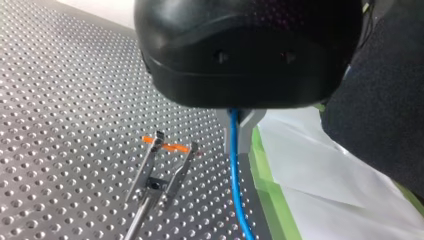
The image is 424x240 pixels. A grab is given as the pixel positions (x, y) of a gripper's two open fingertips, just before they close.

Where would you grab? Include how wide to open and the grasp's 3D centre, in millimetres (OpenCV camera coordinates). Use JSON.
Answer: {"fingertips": [[214, 167], [243, 195]], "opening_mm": 25, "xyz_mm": [8, 31, 186]}

